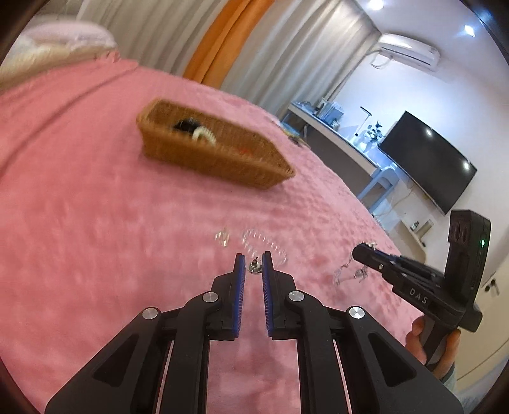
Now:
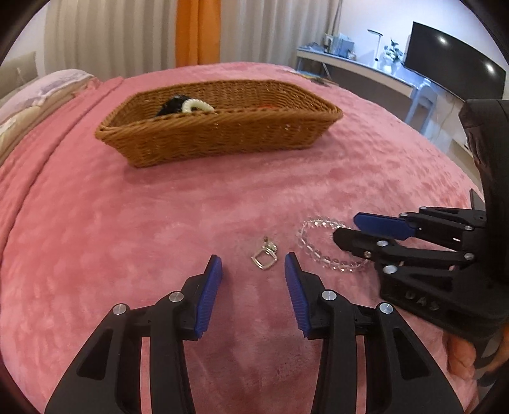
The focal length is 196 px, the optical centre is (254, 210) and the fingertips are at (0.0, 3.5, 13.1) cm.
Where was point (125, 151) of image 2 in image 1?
[148, 142]
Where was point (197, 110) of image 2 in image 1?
[202, 137]
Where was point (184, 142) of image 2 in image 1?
[188, 156]
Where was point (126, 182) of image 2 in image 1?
[139, 165]
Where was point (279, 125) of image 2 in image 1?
[251, 169]
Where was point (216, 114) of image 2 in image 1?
[215, 148]
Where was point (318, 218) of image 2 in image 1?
[256, 231]
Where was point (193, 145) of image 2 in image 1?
[192, 160]
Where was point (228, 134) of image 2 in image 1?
[217, 163]
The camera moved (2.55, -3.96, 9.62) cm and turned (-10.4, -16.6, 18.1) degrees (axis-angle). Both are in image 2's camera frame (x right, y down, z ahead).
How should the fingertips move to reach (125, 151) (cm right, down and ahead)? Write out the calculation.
In image 1: (148, 142)
Lens distortion: significant, but it mostly cancels in the depth
Without the rotation = (148, 142) rotated by (10.4, 16.6, -18.1) degrees = (189, 137)
Disparity in x = 189 - 125 = 64 px
Pixels from centre = 189 - 254 = -65 px
Depth = (focal length * move right - pixels from centre * move ahead) / disparity = (196 * 2.55 - (-65) * 9.62) / 64 = (499.8 - (-625.3)) / 64 = 1125.1 / 64 = 17.6 cm
Right of the camera ~ -14.4 cm
Down from the camera ~ -6.6 cm
Offset = (right, down, depth) - fingertips = (-14.4, -6.6, 17.6) - (0.0, 3.5, 13.1) = (-14.4, -10.1, 4.5) cm
Between the fingers? no
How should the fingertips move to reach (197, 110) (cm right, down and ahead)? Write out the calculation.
In image 1: (202, 137)
Lens distortion: significant, but it mostly cancels in the depth
Without the rotation = (202, 137) rotated by (10.4, 16.6, -18.1) degrees = (231, 111)
Disparity in x = 231 - 197 = 34 px
Pixels from centre = 231 - 254 = -23 px
Depth = (focal length * move right - pixels from centre * move ahead) / disparity = (196 * 2.55 - (-23) * 9.62) / 34 = (499.8 - (-221.26)) / 34 = 721.06 / 34 = 21.2 cm
Right of the camera ~ -7.1 cm
Down from the camera ~ -12.4 cm
Offset = (right, down, depth) - fingertips = (-7.1, -12.4, 21.2) - (0.0, 3.5, 13.1) = (-7.1, -15.9, 8.1) cm
Between the fingers? no
